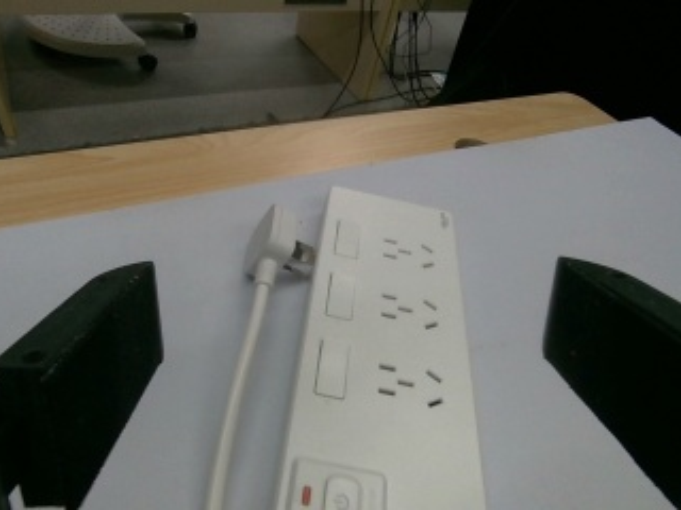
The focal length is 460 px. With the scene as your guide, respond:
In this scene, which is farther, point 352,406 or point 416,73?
point 416,73

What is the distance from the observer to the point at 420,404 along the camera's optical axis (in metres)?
0.216

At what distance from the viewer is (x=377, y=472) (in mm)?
189

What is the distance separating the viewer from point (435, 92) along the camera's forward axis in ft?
5.705

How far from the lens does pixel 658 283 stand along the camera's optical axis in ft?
1.167

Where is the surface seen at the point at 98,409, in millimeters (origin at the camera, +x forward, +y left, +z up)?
(72, 40, -25)

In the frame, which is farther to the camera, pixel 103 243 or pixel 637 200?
pixel 637 200

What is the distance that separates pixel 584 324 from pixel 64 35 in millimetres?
1840

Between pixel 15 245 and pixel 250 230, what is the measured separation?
138mm

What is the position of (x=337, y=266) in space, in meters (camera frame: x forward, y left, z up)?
(0.263, 0.002, -0.007)

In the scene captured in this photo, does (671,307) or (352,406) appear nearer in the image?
(671,307)

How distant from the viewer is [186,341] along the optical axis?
237 mm

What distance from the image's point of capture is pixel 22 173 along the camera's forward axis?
0.319m

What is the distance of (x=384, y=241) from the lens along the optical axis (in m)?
0.285

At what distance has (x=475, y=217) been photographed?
1.188ft

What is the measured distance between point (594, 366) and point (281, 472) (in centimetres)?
13.4

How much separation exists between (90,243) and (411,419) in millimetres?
206

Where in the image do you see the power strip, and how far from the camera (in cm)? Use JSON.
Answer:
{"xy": [386, 351], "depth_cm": 23.1}
